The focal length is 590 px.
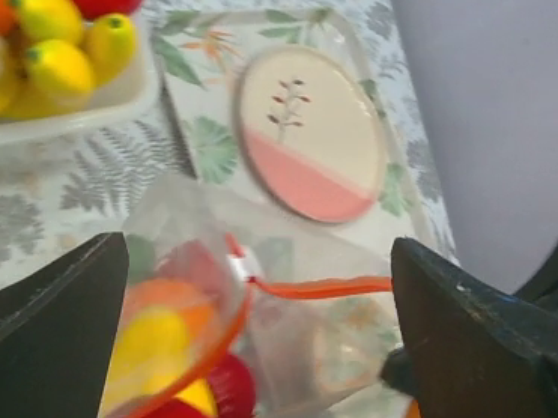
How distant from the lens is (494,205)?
80.1 centimetres

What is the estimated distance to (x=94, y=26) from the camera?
14.36 inches

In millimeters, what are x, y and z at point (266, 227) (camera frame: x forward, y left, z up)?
(594, 12, -18)

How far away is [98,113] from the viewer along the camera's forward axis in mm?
402

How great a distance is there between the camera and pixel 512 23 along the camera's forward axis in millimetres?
763

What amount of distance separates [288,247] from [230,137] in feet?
0.41

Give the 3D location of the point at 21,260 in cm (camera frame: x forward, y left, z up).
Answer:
(45.1, 19.9, -4.0)

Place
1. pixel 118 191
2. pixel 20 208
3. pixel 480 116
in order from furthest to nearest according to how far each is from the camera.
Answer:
pixel 480 116 → pixel 118 191 → pixel 20 208

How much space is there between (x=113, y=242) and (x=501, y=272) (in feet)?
2.45

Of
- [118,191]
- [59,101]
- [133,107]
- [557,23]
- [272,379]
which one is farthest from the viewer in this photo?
[557,23]

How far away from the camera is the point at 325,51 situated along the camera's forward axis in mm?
724

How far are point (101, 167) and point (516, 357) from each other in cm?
47.2

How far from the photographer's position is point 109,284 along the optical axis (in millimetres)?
135

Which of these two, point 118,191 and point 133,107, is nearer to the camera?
point 133,107

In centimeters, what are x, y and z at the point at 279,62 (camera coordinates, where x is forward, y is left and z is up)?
(65.5, 0.0, 16.4)

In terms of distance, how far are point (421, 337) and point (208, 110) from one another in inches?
19.38

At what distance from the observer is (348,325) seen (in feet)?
1.99

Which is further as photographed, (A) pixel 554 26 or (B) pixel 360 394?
(A) pixel 554 26

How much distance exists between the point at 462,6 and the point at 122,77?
0.56 meters

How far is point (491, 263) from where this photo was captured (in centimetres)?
81.2

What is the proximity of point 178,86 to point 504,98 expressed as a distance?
448 mm

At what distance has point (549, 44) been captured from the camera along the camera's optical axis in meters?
0.73

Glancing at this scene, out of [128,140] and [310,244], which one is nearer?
[128,140]
